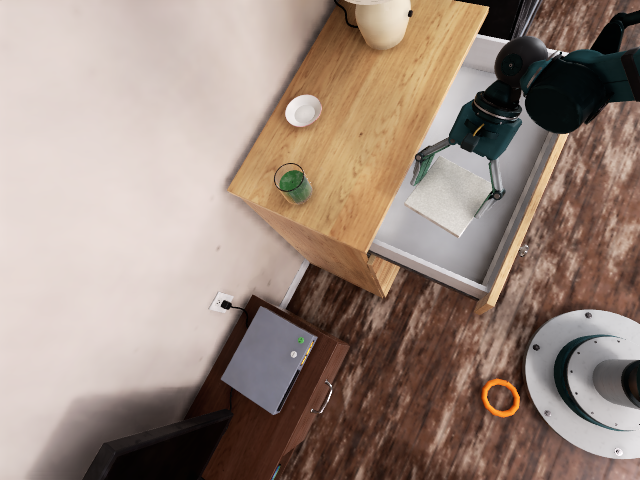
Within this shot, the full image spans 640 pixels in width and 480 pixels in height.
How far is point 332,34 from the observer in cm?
115.3

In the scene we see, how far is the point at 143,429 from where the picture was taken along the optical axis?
1.23 meters

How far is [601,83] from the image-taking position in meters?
0.57

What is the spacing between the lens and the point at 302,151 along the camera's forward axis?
105.2cm

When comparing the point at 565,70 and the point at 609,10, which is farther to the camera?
the point at 609,10

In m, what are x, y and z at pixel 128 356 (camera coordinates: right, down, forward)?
(-0.527, 0.321, 1.016)

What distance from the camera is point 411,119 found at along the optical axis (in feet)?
3.29

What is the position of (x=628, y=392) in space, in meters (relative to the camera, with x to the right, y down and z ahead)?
(0.981, 0.485, 1.174)

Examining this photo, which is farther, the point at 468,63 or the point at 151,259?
the point at 468,63

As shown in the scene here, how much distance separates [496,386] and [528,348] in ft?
0.70

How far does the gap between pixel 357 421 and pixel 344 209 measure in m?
1.16

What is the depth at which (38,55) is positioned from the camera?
1.844 ft

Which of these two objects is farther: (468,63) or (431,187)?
(468,63)

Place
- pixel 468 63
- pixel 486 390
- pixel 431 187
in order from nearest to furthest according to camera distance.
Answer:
pixel 431 187, pixel 468 63, pixel 486 390

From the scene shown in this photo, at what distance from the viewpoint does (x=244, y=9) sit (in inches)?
34.69

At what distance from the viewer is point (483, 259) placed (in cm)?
102.6

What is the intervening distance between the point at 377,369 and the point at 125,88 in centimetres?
150.2

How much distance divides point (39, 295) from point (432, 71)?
1.08 meters

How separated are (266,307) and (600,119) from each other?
1858 mm

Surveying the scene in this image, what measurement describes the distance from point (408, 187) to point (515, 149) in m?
0.33

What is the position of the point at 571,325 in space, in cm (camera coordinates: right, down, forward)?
(106.2, 36.1, 155.9)

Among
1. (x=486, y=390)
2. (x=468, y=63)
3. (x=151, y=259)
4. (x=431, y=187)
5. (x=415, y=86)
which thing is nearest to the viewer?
(x=431, y=187)

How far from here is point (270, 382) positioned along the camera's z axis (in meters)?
1.31
